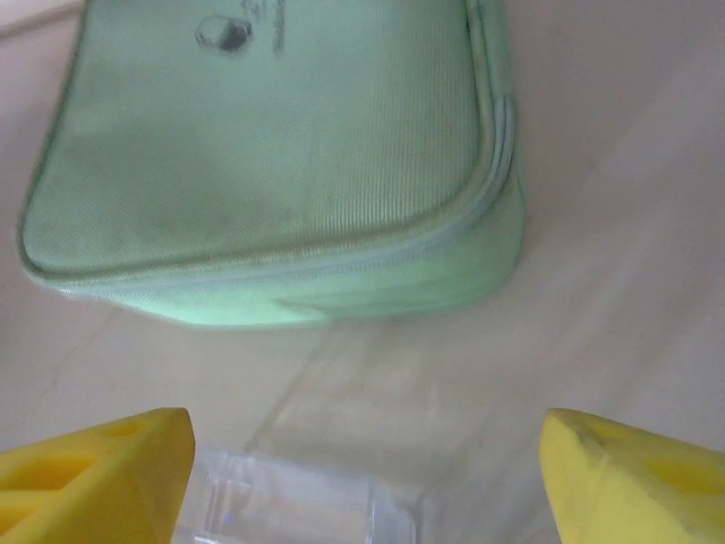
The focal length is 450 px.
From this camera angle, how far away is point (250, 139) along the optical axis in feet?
0.571

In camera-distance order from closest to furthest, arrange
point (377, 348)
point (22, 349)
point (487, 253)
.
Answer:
1. point (487, 253)
2. point (377, 348)
3. point (22, 349)

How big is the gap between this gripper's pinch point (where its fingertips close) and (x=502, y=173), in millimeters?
90

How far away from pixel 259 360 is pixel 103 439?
168 millimetres

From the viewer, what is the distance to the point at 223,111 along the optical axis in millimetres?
185

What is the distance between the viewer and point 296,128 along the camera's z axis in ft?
0.549

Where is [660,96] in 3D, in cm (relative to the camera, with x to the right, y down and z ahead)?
(14.4, -8.4, 21.1)

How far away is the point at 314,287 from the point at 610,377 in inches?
5.02

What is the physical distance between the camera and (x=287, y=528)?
20.9 centimetres

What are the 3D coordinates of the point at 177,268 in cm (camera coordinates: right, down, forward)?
(-6.8, -0.1, 16.6)

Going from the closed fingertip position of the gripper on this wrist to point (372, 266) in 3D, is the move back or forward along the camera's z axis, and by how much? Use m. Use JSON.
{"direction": "forward", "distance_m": 0.058}

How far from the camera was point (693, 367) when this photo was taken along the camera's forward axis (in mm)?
175

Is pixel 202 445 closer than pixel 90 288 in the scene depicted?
No

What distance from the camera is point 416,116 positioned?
150mm

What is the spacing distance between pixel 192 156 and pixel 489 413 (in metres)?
0.167

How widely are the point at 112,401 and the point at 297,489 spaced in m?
0.135

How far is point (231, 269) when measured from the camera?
6.24 inches

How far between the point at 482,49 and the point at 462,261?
74 mm

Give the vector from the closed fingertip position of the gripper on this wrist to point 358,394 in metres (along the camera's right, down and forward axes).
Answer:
(-0.002, 0.026, 0.124)

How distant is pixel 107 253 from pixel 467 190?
14.3 cm

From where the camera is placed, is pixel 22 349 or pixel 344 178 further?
pixel 22 349

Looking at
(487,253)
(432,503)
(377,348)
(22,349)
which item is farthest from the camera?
(22,349)

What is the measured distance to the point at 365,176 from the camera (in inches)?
5.88

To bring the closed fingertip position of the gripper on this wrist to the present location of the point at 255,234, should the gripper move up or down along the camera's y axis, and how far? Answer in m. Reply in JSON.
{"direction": "up", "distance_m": 0.047}

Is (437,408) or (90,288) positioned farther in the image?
(437,408)

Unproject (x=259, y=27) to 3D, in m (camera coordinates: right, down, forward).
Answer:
(-0.044, -0.108, 0.195)

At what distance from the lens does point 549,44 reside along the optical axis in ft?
0.789
